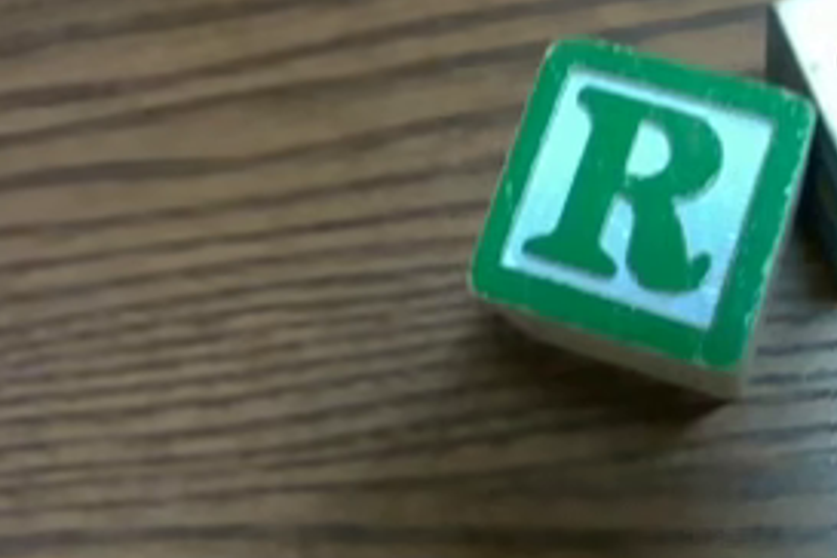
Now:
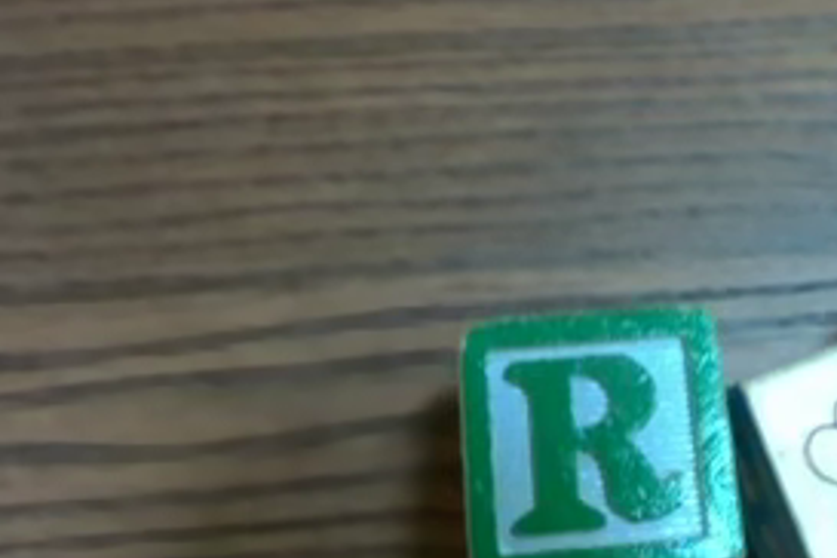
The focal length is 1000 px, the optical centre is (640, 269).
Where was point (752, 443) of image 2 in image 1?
[786, 61]
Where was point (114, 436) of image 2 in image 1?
[191, 151]
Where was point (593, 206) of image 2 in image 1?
out of view
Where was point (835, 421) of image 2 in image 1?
out of view
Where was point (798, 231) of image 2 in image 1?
out of view
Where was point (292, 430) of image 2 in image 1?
[352, 135]
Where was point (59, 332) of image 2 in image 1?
[138, 60]
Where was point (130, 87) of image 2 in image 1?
out of view
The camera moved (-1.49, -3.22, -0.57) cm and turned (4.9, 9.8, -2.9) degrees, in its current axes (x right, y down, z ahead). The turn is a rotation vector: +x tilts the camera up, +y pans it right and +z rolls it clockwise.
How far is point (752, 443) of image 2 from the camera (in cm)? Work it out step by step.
Match in image 1: (786, 61)
Lens distortion: small
Corrected for the turn = (786, 61) rotated by (-4.9, -9.8, 2.9) degrees = (621, 154)
Disparity in y = 154 - 443 = -289 px
Pixels from centre = 154 - 269 = -115 px
Depth = (focal length × move down - pixels from centre × move ahead) / disparity = (1000 × (-3.22) - (-115) × (-0.57)) / (-289) = (-3220 - 65.55) / (-289) = -3285.55 / (-289) = 11.4 cm
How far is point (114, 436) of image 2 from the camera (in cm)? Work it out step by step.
Match in image 1: (191, 151)
Lens distortion: small
Corrected for the turn = (191, 151) rotated by (-4.9, -9.8, 2.9) degrees = (-24, 201)
Disparity in y = 201 - 436 = -235 px
Pixels from centre = 201 - 269 = -68 px
Depth = (focal length × move down - pixels from centre × move ahead) / disparity = (1000 × (-3.22) - (-68) × (-0.57)) / (-235) = (-3220 - 38.76) / (-235) = -3258.76 / (-235) = 13.9 cm
